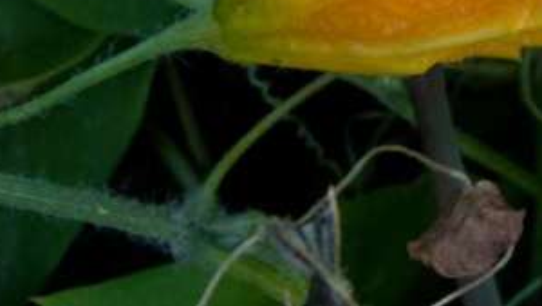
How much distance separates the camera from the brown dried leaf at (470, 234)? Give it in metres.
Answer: 0.290 m
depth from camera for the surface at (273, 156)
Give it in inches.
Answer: 13.6 in
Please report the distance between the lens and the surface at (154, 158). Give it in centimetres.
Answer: 34.0 cm
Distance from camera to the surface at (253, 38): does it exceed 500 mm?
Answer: nope
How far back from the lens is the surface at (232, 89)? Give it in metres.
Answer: 0.346 m
